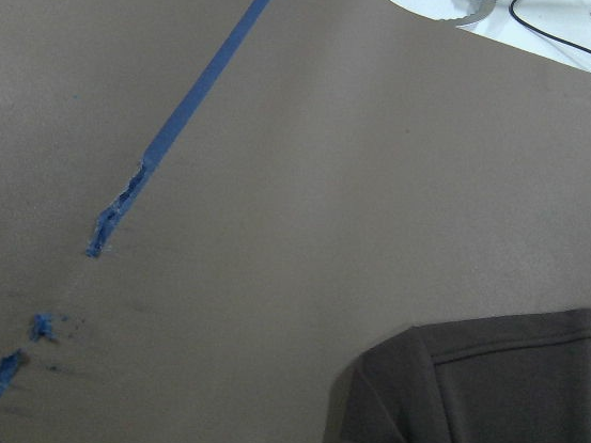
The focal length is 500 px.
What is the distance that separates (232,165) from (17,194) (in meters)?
0.102

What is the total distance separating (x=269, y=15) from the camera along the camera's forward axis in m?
0.331

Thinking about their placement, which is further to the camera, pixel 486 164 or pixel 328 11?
pixel 328 11

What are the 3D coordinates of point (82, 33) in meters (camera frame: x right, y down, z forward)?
(-0.127, -0.113, 0.299)

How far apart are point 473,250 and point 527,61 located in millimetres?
171

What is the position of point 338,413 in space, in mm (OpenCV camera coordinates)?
(17, 78, 203)

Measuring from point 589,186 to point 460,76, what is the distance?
0.106 m

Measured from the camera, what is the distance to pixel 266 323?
219mm

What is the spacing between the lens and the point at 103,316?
0.212m

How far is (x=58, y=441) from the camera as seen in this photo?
7.29 inches

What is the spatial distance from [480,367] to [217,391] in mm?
115

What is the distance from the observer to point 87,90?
0.276m

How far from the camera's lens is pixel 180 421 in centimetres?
19.4

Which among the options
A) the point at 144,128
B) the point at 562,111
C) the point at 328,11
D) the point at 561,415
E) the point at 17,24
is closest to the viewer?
the point at 561,415

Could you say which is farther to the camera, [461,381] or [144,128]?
[144,128]

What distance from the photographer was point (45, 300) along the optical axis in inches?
8.35

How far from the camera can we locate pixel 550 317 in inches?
9.41

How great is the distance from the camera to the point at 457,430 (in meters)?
0.204

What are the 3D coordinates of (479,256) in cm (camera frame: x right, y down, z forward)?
(9.4, 1.8, 25.2)

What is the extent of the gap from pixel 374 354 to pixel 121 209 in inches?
5.35

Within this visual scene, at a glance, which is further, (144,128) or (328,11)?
(328,11)

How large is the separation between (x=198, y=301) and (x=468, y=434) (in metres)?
0.127

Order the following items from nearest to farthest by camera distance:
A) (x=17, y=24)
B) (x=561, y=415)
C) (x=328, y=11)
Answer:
(x=561, y=415), (x=17, y=24), (x=328, y=11)
